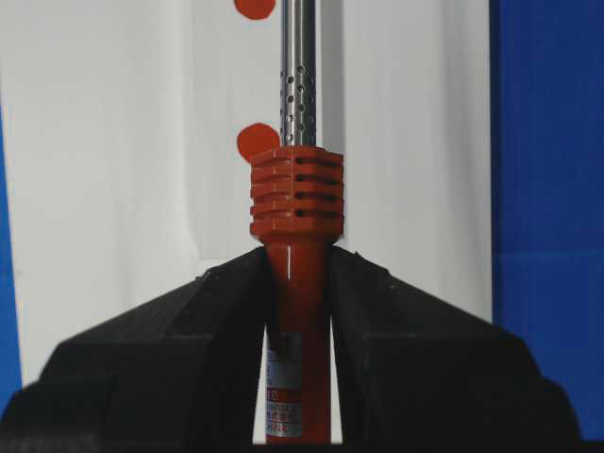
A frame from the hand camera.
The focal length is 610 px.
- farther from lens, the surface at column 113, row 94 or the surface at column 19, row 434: The surface at column 113, row 94.
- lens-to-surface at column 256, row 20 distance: 279 mm.
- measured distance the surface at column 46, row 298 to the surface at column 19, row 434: 235 mm.
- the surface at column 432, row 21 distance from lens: 287 mm.
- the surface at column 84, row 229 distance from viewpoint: 282 mm.
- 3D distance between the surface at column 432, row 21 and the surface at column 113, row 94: 151 mm.
